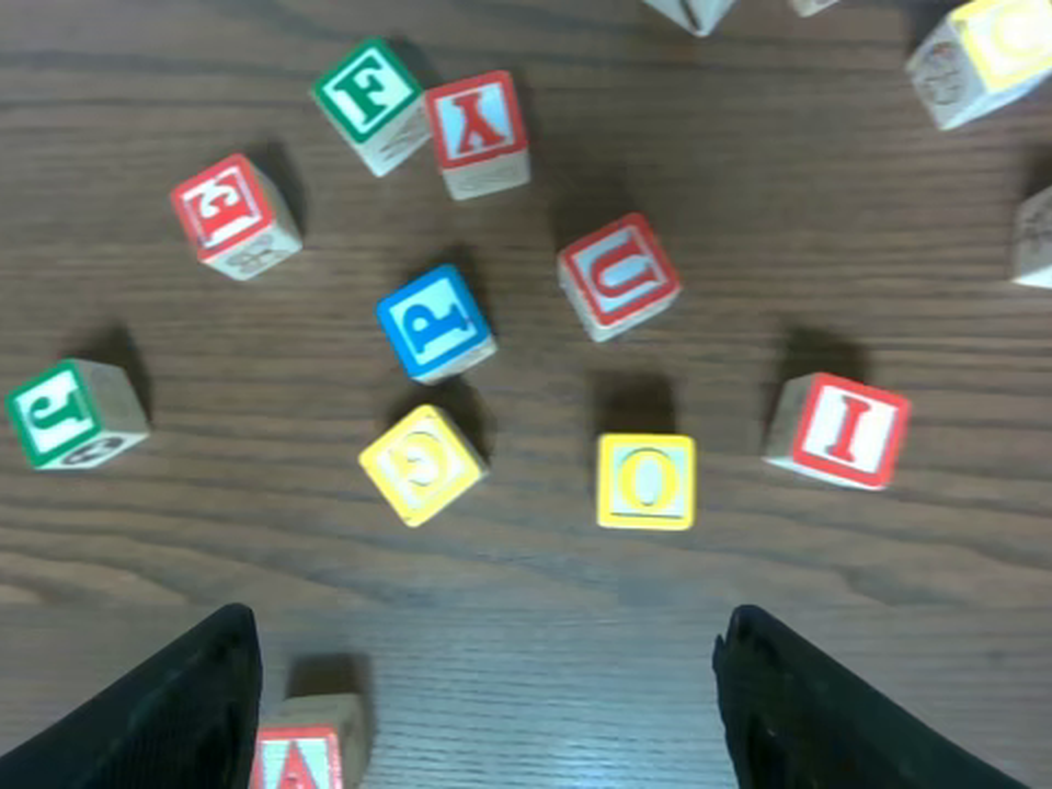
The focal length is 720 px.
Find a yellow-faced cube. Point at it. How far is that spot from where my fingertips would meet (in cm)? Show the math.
Where the fingertips would meet: pixel (475, 646), depth ≈ 9.5 cm
Yellow-faced cube: pixel (645, 494), depth ≈ 22.6 cm
Ahead = object depth − fingertip depth = 22.6 − 9.5 = 13.1 cm
Right of the fingertips ≈ 5.2 cm
Down from the fingertips ≈ -0.2 cm
Straight-line distance = √(ahead² + right² + down²) = √(13.1² + 5.2² + (-0.2)²) = 14.1 cm
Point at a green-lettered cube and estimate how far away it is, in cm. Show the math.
Pixel: (75, 408)
Edge pixels: (52, 368), (99, 462)
Size in pixels = √((99 − 52)² + (462 − 368)²) = 105 px
Real size ≈ 3.9 cm
Depth = focal length × real size ÷ size in pixels = 720 × 3.9 ÷ 105 = 26.7 cm
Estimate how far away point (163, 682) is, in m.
0.074
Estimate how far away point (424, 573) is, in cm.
26.2
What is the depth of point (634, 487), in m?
0.226
